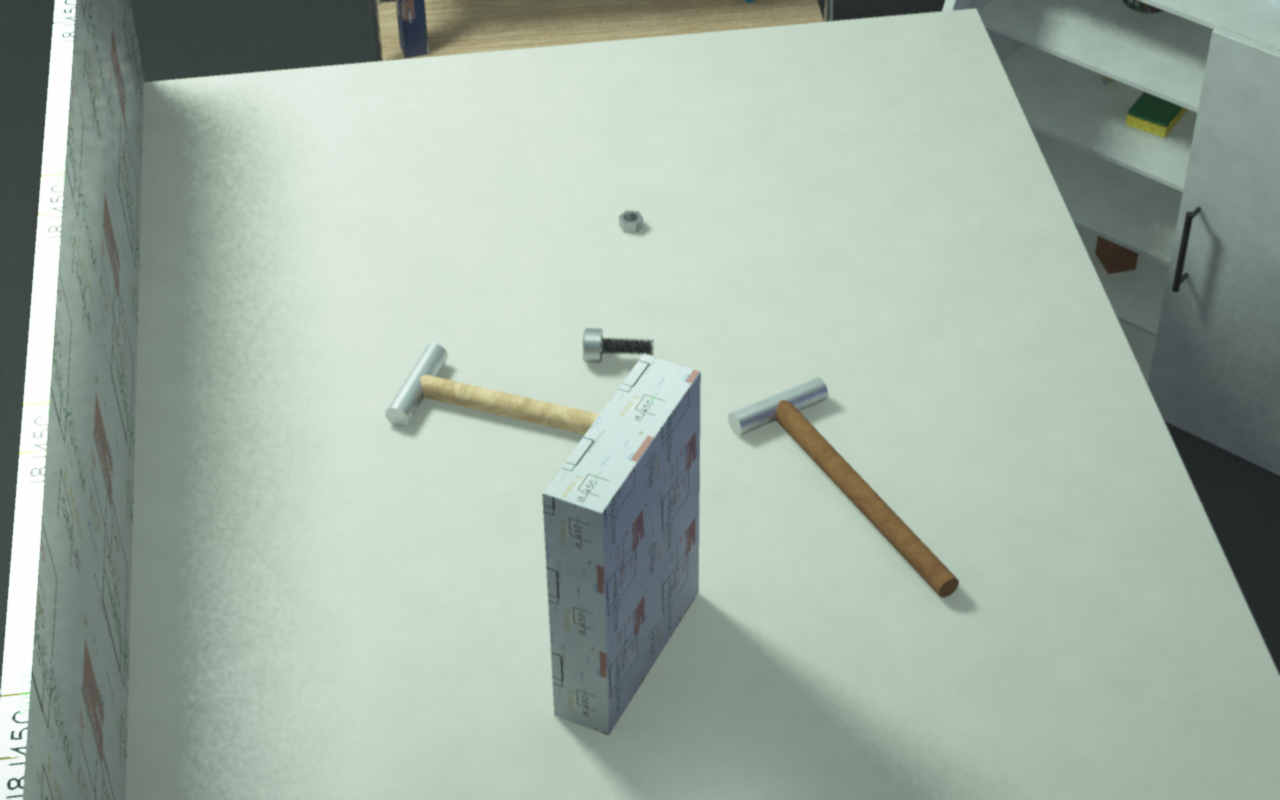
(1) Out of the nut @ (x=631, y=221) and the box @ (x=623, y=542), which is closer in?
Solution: The box
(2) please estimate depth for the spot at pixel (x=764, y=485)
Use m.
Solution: 2.41 metres
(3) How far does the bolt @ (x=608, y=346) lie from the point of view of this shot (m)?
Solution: 2.54 metres
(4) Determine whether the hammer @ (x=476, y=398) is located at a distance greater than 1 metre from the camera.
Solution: Yes
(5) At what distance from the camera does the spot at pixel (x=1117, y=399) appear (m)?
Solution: 2.51 metres
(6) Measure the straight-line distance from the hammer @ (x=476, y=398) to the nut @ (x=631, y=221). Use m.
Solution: 0.37 metres
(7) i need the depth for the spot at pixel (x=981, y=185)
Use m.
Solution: 2.79 metres
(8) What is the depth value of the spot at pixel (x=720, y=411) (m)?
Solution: 2.50 metres
